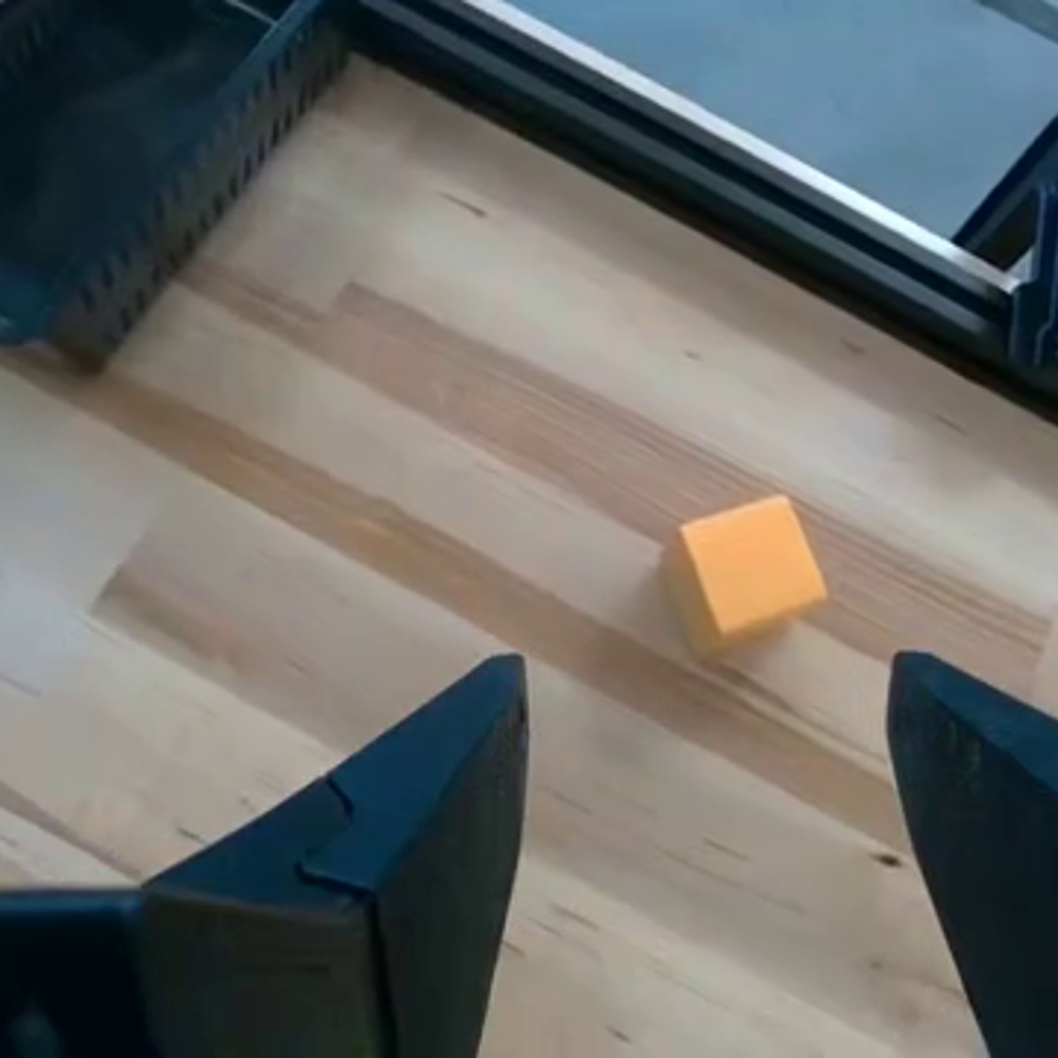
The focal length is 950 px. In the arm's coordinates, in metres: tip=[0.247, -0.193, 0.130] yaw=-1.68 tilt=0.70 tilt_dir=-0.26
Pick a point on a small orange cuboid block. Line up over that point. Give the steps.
Small orange cuboid block: at (739, 559)
Going straight down, the gripper lands at: (603, 787)
Error right in the picture ≈ 0.030 m
Error up in the picture ≈ 0.053 m
Picture right, in the arm's axes = (cos(yaw), sin(yaw)) = (cos(-1.68), sin(-1.68)) = (-0.109, -0.994)
Picture up, in the arm's axes = (-sin(yaw), cos(yaw)) = (0.994, -0.109)
Move = error right · picture right + error up · picture up = 0.030 · (-0.109, -0.994) + 0.053 · (0.994, -0.109) = (0.049, -0.036) m
Target = tip + move = (0.247, -0.193) + (0.049, -0.036) = (0.296, -0.229) m
Length of the move = √(0.049² + (-0.036)²) = 0.061 m
Lined up before moving (within 0.02 m)? 0.061 ≥ 0.02, so no
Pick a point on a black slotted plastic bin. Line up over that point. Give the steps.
Black slotted plastic bin: at (7, 148)
Going straight down, the gripper lands at: (603, 787)
Error right in the picture ≈ -0.174 m
Error up in the picture ≈ 0.173 m
Picture right, in the arm's axes = (cos(yaw), sin(yaw)) = (cos(-1.68), sin(-1.68)) = (-0.109, -0.994)
Picture up, in the arm's axes = (-sin(yaw), cos(yaw)) = (0.994, -0.109)
Move = error right · picture right + error up · picture up = -0.174 · (-0.109, -0.994) + 0.173 · (0.994, -0.109) = (0.191, 0.154) m
Target = tip + move = (0.247, -0.193) + (0.191, 0.154) = (0.438, -0.039) m
Length of the move = √(0.191² + 0.154²) = 0.245 m
Lined up before moving (within 0.02 m)? 0.245 ≥ 0.02, so no
